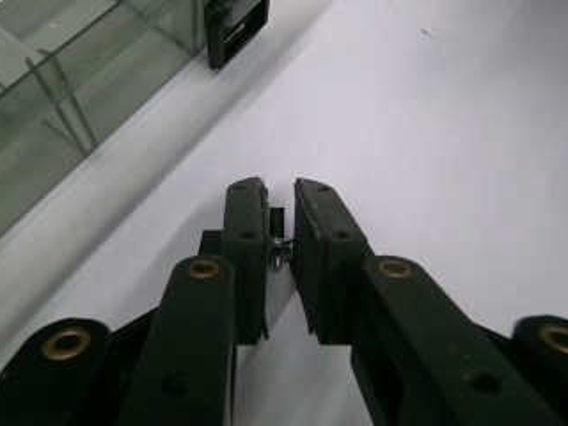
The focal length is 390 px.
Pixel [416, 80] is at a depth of 14 cm.
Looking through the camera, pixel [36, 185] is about 10 cm away.
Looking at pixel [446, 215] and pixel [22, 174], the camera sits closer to pixel [22, 174].
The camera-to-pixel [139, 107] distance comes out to 12 cm.
